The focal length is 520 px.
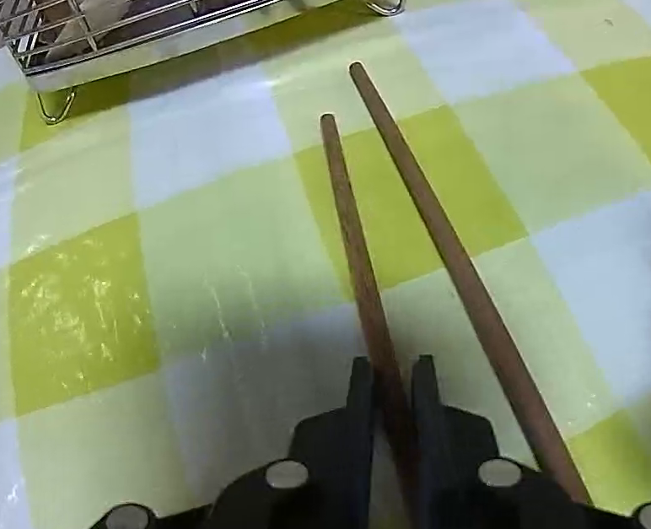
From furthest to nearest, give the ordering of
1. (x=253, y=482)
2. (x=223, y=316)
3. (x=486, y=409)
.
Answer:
(x=223, y=316) → (x=486, y=409) → (x=253, y=482)

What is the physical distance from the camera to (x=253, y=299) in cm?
14.6

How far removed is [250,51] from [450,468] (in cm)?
17.5

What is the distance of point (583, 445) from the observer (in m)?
0.114

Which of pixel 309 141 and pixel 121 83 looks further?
pixel 121 83

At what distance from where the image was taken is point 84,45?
0.535 feet

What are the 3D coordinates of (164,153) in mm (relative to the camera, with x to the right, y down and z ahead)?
(-59, -39, 178)

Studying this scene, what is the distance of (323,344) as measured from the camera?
13.7 cm

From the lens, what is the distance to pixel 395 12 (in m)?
0.198

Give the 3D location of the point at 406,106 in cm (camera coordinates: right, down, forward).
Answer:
(2.7, -5.4, 17.2)

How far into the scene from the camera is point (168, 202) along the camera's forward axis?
6.57 inches

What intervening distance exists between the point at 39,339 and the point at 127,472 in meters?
0.055

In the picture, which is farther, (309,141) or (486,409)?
(309,141)

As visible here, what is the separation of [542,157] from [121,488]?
16.2 centimetres

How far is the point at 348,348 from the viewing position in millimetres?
135

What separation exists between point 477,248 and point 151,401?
0.102 metres

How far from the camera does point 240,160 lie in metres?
0.171

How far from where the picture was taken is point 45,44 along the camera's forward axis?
160 millimetres

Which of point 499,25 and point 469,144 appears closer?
point 469,144

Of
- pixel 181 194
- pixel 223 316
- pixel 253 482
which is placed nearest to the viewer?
pixel 253 482

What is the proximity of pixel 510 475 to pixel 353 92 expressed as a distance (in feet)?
0.465

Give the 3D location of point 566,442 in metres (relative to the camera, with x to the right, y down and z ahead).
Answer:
(0.059, 0.045, 0.115)

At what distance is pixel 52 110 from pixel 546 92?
0.203 metres
